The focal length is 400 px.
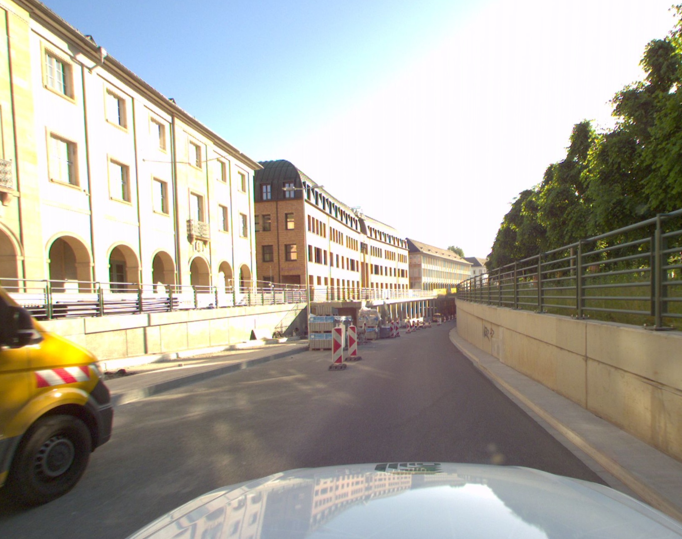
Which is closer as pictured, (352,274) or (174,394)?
(174,394)

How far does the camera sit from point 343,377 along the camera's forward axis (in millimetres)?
9878

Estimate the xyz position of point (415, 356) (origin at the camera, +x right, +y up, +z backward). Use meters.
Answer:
(2.83, -3.20, -14.64)

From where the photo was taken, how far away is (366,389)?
8.05 metres

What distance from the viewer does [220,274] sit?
39337mm

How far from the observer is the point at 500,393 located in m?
6.97

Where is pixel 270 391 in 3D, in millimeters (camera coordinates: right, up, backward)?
(-1409, -2461, -8357)

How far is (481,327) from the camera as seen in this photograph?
1497 cm

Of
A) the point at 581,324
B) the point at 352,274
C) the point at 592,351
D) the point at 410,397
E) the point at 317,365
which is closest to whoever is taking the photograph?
the point at 592,351

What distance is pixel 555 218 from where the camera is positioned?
2192 cm

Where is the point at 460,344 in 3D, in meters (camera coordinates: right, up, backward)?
(5.88, -3.59, -18.89)

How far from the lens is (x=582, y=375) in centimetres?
524

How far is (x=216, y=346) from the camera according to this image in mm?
22156

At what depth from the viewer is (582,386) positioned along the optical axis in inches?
207

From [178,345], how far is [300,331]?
16.7 m

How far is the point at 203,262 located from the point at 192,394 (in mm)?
24633

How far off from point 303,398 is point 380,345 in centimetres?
1474

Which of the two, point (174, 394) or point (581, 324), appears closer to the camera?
point (581, 324)

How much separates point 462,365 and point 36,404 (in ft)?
32.4

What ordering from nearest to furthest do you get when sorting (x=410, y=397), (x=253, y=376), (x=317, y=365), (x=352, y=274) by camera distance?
(x=410, y=397) → (x=253, y=376) → (x=317, y=365) → (x=352, y=274)

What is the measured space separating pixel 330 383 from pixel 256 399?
1927 millimetres

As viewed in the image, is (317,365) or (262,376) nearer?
(262,376)

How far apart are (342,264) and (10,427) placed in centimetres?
6259
